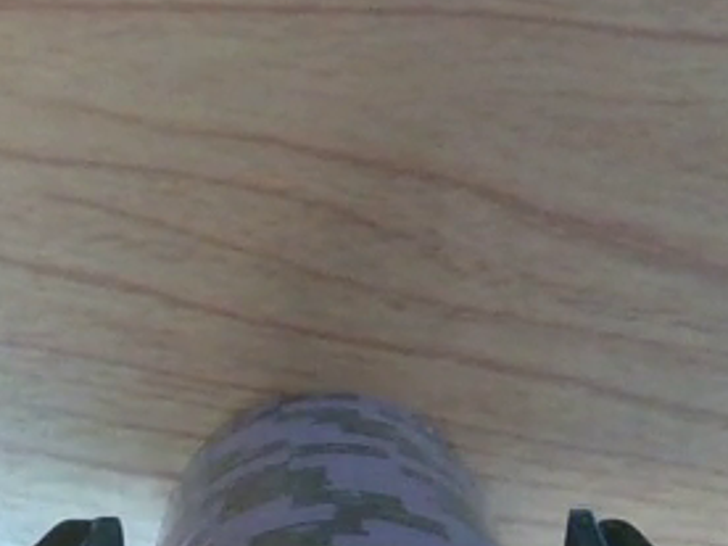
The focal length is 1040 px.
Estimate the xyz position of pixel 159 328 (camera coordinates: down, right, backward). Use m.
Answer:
(0.007, -0.025, -0.124)

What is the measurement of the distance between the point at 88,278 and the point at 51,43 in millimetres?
28

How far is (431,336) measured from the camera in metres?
0.127

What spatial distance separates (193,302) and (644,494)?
0.061 meters

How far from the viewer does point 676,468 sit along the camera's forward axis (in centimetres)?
13.3

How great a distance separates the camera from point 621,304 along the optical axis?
0.424ft

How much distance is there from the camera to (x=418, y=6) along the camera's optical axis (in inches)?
4.79

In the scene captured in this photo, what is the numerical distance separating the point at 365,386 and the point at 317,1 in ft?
0.153

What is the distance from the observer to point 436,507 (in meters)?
0.095

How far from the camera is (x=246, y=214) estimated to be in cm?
12.3

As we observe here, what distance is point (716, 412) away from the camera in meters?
0.132

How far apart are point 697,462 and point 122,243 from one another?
77 millimetres

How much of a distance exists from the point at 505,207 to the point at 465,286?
0.011 metres

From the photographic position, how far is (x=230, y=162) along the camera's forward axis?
0.122 meters

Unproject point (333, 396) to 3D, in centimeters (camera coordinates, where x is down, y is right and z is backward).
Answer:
(1.5, -0.4, -12.6)

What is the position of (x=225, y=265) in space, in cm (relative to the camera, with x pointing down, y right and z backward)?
(-0.1, -1.7, -12.4)

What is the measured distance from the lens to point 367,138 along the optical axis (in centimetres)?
12.3

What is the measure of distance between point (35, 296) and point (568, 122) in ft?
0.221
